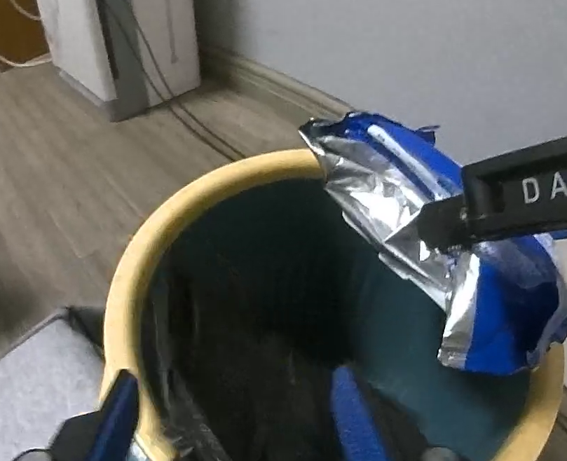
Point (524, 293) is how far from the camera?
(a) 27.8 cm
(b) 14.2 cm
b
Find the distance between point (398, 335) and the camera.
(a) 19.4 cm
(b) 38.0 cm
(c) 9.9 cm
b
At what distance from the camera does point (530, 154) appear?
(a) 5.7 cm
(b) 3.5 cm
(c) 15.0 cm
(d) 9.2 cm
d
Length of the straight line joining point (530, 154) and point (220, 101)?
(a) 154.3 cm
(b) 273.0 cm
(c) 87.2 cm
c
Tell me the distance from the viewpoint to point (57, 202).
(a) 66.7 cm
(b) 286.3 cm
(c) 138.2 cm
a
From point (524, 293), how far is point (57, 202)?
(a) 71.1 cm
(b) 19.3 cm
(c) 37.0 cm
a
